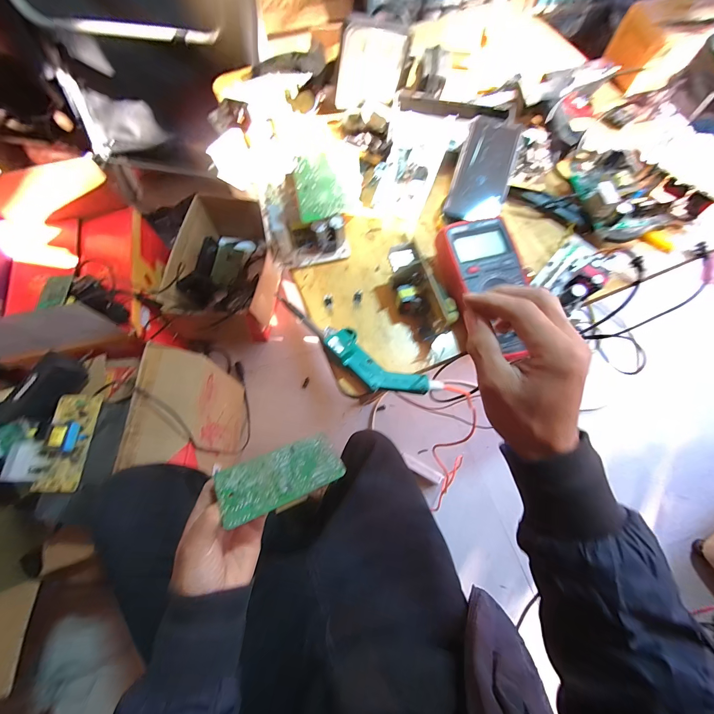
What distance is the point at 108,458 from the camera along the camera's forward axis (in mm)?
527

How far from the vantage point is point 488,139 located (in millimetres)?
476

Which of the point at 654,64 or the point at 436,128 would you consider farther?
the point at 654,64

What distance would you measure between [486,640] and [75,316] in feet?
2.87

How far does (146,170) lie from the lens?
1.08 meters

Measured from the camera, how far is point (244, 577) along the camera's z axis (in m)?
0.33

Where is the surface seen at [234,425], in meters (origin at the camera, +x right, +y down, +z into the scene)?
(-0.325, 0.182, 0.846)

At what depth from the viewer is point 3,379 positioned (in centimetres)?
82.7

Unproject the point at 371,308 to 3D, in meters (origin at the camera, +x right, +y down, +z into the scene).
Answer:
(0.019, -0.064, 0.422)

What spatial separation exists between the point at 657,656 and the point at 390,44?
73.1 cm

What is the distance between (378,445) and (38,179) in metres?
0.97

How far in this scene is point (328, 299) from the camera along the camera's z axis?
42.7 cm

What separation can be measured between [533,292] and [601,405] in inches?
35.52

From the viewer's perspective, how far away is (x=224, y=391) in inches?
30.56

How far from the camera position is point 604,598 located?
0.22 metres

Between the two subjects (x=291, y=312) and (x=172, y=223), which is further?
(x=172, y=223)

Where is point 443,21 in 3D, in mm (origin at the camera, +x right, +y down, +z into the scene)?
(158, -613, 584)

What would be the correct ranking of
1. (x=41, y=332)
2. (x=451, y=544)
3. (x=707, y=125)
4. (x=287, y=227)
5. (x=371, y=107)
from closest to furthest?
(x=287, y=227) < (x=371, y=107) < (x=41, y=332) < (x=451, y=544) < (x=707, y=125)

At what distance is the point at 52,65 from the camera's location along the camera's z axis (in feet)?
2.58

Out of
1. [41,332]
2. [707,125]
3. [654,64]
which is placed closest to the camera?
[41,332]

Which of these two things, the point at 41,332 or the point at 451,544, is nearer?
the point at 41,332

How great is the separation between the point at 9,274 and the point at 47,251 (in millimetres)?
93

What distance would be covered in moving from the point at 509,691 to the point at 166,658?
31.0 centimetres
